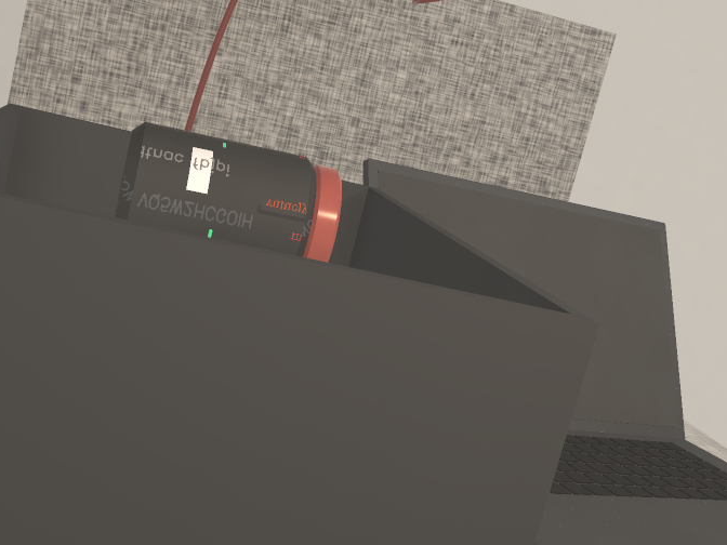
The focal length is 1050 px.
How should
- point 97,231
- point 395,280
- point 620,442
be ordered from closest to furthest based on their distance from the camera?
1. point 97,231
2. point 395,280
3. point 620,442

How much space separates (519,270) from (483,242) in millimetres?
42

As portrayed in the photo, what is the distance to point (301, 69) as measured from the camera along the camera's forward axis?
4.276 feet

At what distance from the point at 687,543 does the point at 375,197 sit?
30.1 cm

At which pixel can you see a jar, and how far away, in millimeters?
[229, 191], 563 millimeters

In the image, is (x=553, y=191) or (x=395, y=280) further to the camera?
(x=553, y=191)

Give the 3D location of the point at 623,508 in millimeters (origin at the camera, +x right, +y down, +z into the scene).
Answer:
(172, 156, 696)

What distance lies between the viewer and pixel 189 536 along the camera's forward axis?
381mm

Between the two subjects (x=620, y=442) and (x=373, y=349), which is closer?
(x=373, y=349)

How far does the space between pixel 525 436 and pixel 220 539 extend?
0.121 m

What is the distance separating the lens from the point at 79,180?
70.6 centimetres

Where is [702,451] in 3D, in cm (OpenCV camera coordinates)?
(28.8, 15.2, 89.8)

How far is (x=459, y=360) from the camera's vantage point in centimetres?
38.8

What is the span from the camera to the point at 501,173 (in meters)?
1.394

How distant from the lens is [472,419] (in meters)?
0.394

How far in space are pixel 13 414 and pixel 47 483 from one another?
0.028 metres

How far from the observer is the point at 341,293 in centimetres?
37.3

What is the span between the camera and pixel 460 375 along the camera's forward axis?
38.9 centimetres
